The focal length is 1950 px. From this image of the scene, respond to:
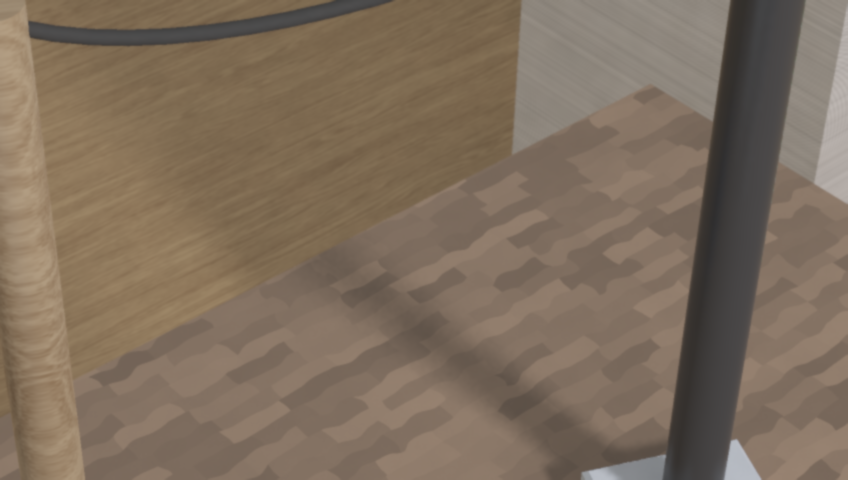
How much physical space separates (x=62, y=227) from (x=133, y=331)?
0.713 ft

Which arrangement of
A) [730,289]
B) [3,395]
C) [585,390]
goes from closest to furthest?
[730,289], [585,390], [3,395]

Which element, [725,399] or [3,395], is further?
[3,395]

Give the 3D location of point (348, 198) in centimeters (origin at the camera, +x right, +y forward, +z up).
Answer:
(-9.5, 243.6, 5.2)

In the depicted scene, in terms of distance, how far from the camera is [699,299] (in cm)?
67.6

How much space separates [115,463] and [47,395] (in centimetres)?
18.1

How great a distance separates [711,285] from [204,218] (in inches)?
69.68

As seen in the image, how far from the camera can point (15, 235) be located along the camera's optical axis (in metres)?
0.56

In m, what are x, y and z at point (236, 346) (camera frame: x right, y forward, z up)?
(-0.081, 0.837, -0.046)

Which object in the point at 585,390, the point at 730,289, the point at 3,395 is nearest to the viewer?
the point at 730,289

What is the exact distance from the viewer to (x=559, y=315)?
2.814ft

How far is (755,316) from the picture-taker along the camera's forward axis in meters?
0.86

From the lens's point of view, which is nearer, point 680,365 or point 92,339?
point 680,365

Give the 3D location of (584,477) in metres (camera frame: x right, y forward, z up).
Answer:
(0.063, 0.763, -0.093)

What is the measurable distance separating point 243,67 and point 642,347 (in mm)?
1869

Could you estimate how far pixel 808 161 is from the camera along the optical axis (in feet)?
4.34

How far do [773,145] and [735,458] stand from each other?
0.18 meters

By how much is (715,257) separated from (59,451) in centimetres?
22.7

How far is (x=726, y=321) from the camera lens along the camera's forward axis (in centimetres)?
67.6

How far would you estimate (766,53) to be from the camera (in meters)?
0.61

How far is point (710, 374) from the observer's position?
0.69 metres

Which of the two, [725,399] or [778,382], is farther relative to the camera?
[778,382]

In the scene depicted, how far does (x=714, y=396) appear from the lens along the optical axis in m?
0.70
